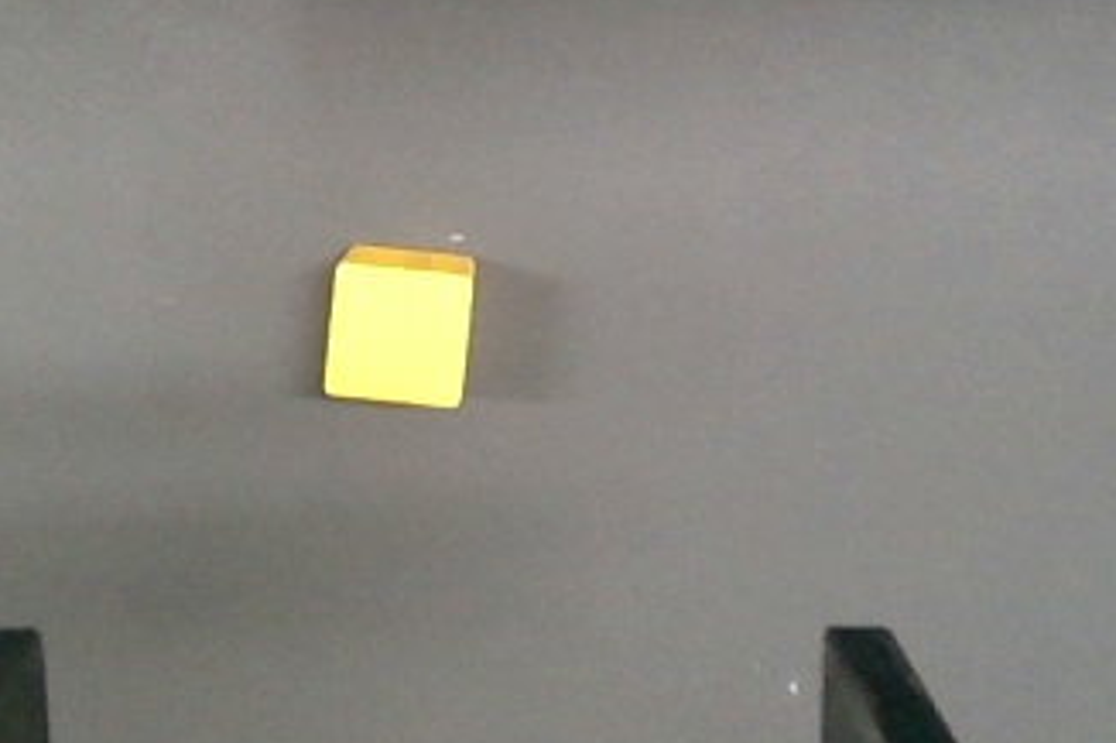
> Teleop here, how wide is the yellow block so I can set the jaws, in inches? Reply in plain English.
That'd be about 2.0 inches.
